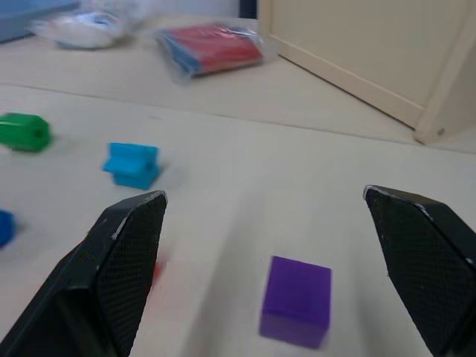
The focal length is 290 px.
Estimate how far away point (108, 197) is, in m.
0.202
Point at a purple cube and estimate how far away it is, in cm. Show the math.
Position in the image: (296, 304)
Endpoints: (265, 296), (329, 309)
Span in pixels = √((329 − 265)² + (309 − 296)²) = 65 px
Real span ≈ 2.6 cm
Depth = focal length × real span / span in pixels = 290 × 2.6 / 65 = 11.6 cm
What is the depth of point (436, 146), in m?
0.268
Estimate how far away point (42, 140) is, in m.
0.245
